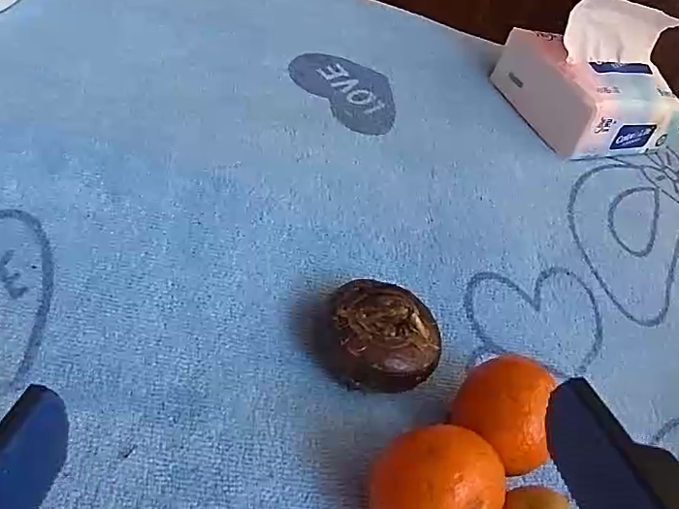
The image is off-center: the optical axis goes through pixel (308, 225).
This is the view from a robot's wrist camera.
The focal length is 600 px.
Question: camera frame is x right, y up, z forward. where is the tissue pack, in centimetres?
Answer: (19.6, 7.1, 33.4)

